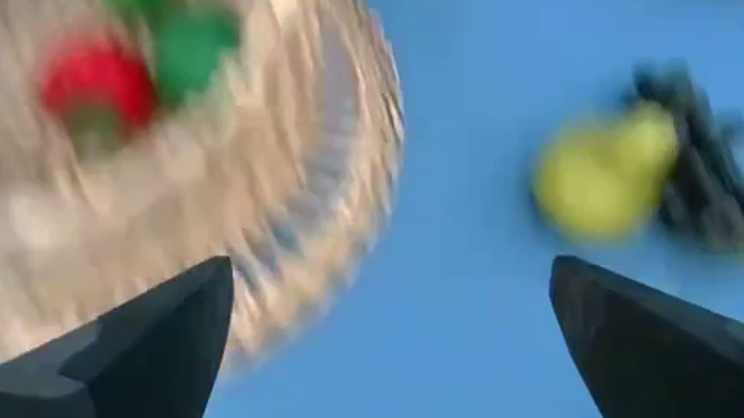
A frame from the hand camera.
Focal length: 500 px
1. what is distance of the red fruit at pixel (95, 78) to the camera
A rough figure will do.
approximately 31 centimeters
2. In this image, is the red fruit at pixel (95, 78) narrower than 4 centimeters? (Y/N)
N
